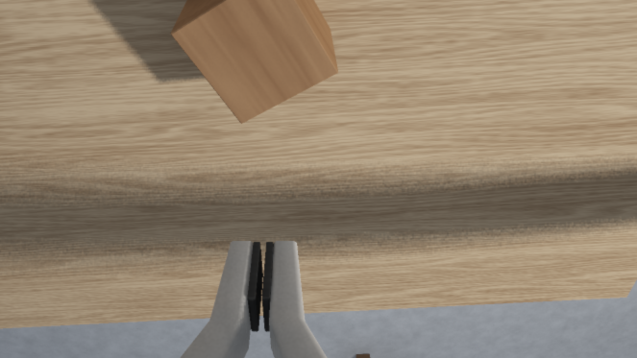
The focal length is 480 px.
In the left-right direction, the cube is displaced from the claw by 1.0 centimeters to the left.
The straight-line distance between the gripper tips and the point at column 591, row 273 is 36.3 centimeters.
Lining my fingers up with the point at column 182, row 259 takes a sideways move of 8.2 centimeters to the left.
